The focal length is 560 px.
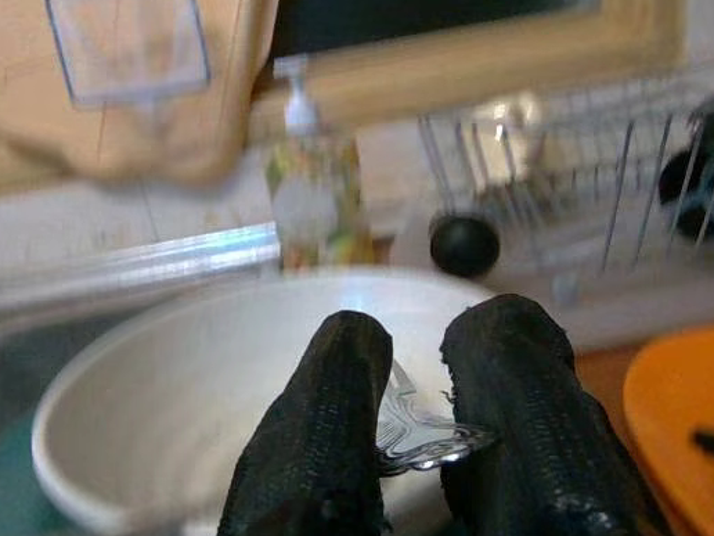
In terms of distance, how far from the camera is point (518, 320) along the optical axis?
8.4cm

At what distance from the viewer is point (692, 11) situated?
0.558 metres

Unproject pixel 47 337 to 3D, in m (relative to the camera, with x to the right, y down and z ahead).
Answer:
(-0.291, 0.065, 0.531)

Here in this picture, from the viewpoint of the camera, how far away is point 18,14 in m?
0.529

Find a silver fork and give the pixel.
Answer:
(417, 431)

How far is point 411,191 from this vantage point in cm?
58.9

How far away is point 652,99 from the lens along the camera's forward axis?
573 mm

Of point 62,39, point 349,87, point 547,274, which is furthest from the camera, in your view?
point 349,87

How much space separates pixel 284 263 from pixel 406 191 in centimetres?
16.4

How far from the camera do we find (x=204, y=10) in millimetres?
529

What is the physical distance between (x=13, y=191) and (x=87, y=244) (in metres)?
0.091

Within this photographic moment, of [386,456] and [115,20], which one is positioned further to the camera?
[115,20]

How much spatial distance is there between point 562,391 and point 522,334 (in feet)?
0.048

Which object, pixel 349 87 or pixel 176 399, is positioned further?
pixel 349 87

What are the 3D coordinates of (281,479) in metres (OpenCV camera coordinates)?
(-0.008, 0.023, 0.061)

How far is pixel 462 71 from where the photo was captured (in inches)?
22.43

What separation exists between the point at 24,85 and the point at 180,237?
0.203 metres

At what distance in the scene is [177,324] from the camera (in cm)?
25.0
